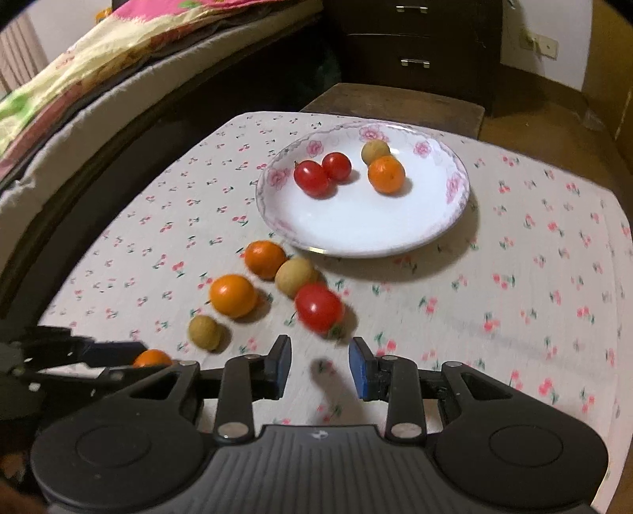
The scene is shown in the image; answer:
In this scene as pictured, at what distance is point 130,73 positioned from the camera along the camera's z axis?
1.028 ft

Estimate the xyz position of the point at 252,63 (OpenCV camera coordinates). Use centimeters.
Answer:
(-15.3, -48.1, 53.2)

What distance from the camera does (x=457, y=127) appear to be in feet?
1.12

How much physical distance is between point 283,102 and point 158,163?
17.02 inches

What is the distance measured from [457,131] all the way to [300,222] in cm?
26.6

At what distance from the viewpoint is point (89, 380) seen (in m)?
0.12

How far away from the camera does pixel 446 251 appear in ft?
0.73

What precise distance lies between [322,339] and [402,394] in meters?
0.13

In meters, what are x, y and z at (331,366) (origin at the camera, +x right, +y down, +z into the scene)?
(0.008, 0.061, 0.191)

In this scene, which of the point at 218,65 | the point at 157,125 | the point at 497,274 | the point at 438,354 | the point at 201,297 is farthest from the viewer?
the point at 218,65

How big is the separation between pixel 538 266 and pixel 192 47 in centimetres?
61.4

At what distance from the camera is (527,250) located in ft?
0.68

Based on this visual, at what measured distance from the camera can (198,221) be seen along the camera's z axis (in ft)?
0.97

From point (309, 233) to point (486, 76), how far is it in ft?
2.99

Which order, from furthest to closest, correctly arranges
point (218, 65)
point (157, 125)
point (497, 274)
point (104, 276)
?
point (218, 65) → point (157, 125) → point (104, 276) → point (497, 274)

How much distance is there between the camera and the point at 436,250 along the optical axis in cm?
22.5

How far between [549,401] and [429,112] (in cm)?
40.4

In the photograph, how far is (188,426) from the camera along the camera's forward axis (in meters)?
0.05

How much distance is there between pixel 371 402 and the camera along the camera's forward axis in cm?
17.2

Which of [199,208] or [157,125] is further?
[157,125]

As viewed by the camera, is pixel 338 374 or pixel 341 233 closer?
pixel 338 374

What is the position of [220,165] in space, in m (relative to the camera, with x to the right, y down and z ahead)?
(-0.130, -0.143, 0.352)

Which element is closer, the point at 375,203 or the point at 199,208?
the point at 375,203
